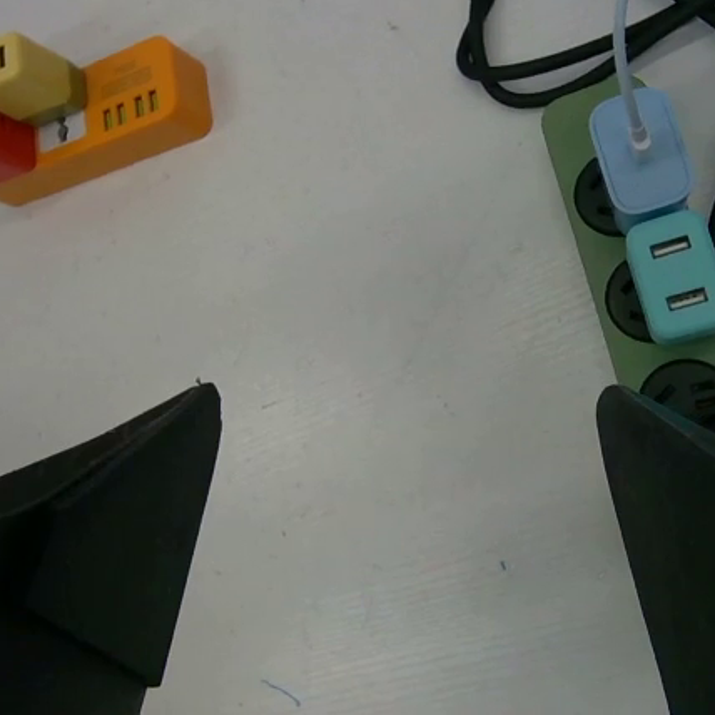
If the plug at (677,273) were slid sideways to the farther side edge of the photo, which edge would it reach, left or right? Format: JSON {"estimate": "left"}
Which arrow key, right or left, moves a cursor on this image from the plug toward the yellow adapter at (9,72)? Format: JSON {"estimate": "left"}
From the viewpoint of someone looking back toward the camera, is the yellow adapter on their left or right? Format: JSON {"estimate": "right"}
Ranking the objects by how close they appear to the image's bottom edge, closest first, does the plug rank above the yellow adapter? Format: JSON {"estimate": "yes"}
